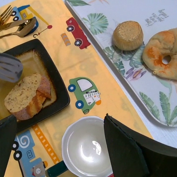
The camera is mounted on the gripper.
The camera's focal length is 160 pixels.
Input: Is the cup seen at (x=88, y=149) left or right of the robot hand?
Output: right
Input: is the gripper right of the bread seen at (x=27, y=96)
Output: Yep.
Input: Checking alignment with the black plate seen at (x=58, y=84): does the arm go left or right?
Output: left
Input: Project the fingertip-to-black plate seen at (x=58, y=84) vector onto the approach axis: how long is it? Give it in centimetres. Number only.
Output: 16.8
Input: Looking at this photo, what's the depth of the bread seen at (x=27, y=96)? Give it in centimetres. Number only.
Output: 33.6
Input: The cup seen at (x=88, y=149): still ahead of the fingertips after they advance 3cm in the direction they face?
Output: Nope.
